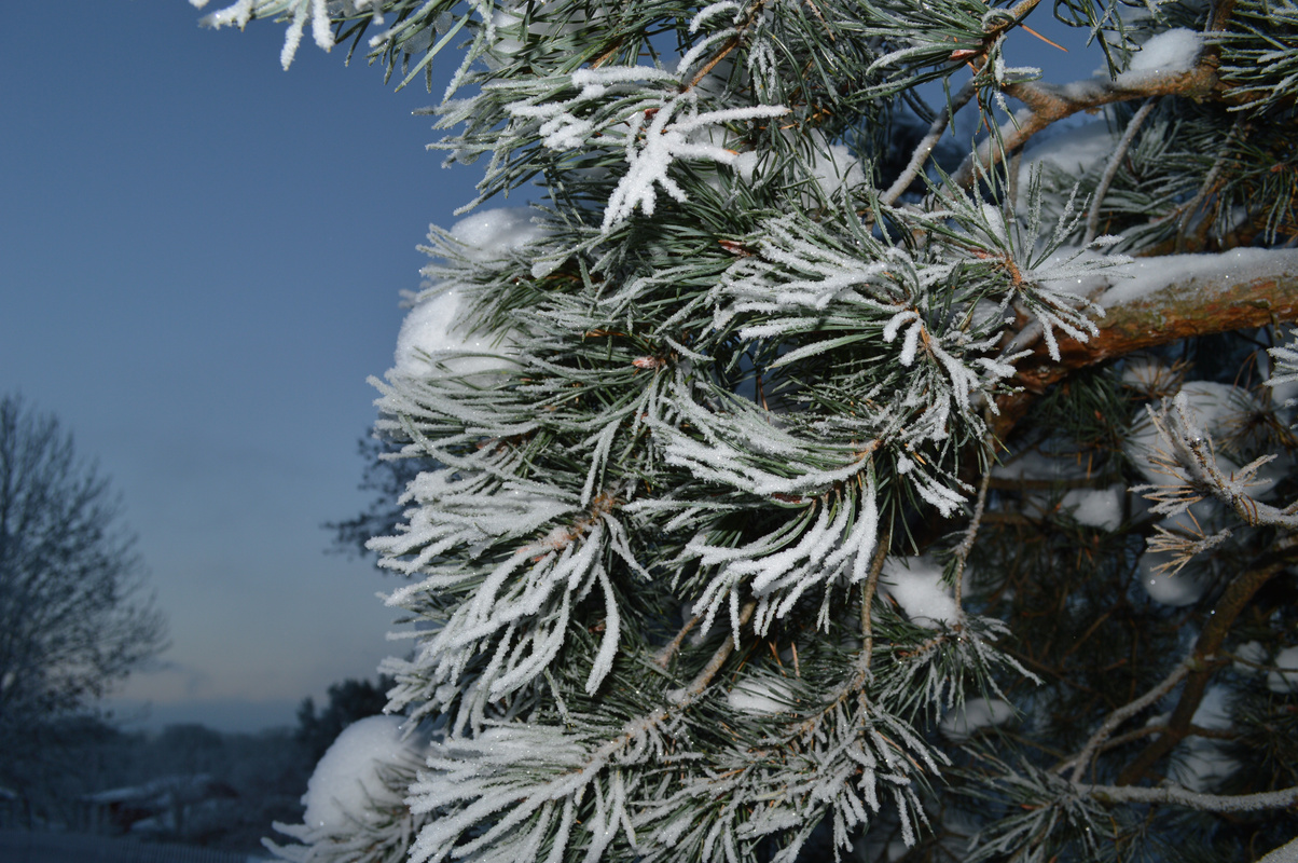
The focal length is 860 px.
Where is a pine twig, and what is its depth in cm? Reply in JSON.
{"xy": [1114, 168], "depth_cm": 47.8}
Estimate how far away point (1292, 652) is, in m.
0.669
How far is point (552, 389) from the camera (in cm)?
40.5
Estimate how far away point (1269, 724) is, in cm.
65.4
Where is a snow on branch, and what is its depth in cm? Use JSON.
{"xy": [636, 127], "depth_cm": 33.5}
